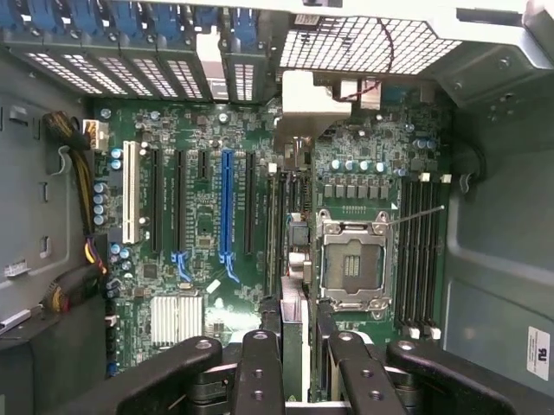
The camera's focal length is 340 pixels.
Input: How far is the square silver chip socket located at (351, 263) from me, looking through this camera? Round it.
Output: ~31 centimetres.
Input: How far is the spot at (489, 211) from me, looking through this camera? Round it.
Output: ~27 centimetres.
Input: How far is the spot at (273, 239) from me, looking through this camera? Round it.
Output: ~31 centimetres.
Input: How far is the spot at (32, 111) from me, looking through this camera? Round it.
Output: ~22 centimetres.
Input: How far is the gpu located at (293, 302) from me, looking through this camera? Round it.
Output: ~14 centimetres.
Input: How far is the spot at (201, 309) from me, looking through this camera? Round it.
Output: ~30 centimetres.
